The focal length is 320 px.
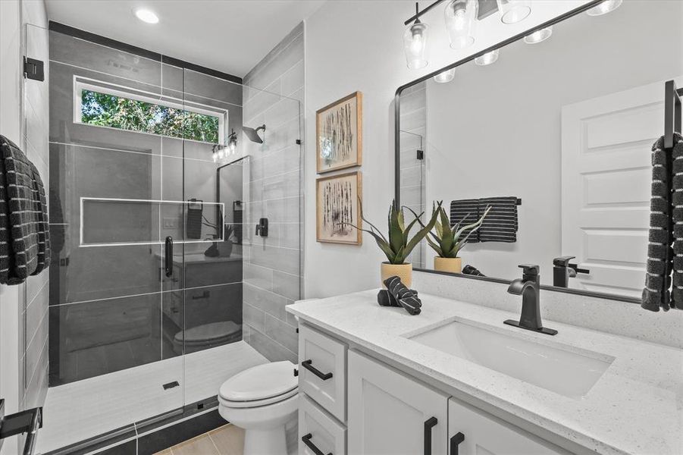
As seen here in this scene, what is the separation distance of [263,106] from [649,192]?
2289 millimetres

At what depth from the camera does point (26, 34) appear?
161 centimetres

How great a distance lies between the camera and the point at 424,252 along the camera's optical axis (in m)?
1.47

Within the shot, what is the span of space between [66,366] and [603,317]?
2788mm

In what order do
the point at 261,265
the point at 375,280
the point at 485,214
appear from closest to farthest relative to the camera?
the point at 485,214 → the point at 375,280 → the point at 261,265

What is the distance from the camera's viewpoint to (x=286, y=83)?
255 centimetres

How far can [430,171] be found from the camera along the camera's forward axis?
1442 millimetres

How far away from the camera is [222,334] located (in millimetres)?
2355

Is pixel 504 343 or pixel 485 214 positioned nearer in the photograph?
pixel 504 343

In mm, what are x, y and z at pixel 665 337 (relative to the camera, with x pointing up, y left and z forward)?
(-284, -839, 833)

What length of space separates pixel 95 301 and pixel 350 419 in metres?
2.03

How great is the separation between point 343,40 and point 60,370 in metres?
2.70

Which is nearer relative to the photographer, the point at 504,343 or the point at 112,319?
the point at 504,343

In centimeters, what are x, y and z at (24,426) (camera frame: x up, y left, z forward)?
(-45, 72, 73)

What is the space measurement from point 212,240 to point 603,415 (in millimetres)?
2238

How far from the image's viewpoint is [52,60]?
196cm

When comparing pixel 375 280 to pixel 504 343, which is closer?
pixel 504 343

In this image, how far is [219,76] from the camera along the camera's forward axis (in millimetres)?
3143

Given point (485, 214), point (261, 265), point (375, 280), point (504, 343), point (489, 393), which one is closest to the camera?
point (489, 393)

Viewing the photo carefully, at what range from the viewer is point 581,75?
3.26ft

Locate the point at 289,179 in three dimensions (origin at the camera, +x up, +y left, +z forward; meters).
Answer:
(0.36, 0.39, 2.42)

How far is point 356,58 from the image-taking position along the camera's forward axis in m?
1.86

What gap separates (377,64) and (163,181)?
1586 millimetres
